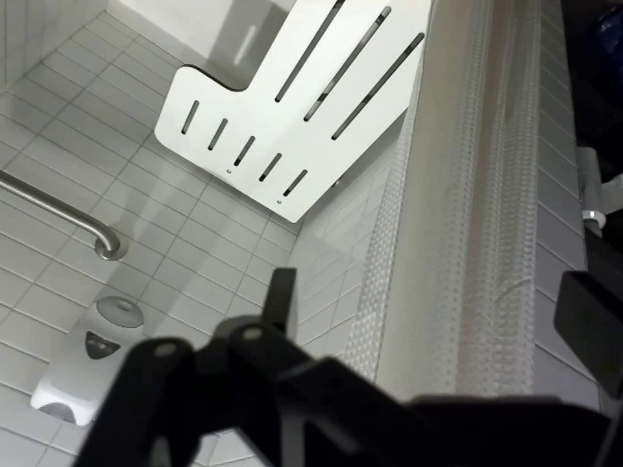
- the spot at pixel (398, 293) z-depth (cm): 43.4
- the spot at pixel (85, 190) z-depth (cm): 142.9
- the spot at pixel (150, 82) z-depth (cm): 174.4
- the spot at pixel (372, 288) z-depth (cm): 46.5
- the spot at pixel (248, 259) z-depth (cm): 156.6
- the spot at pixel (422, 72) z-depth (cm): 64.1
